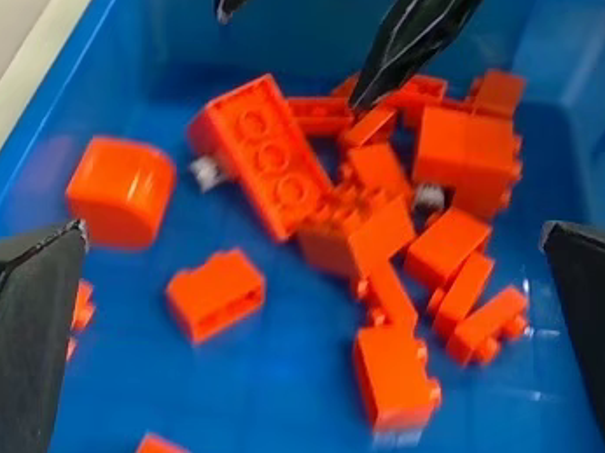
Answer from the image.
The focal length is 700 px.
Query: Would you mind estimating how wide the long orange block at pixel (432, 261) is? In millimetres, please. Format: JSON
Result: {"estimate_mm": 19}
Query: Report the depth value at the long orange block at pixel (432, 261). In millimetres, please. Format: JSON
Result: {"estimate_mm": 246}
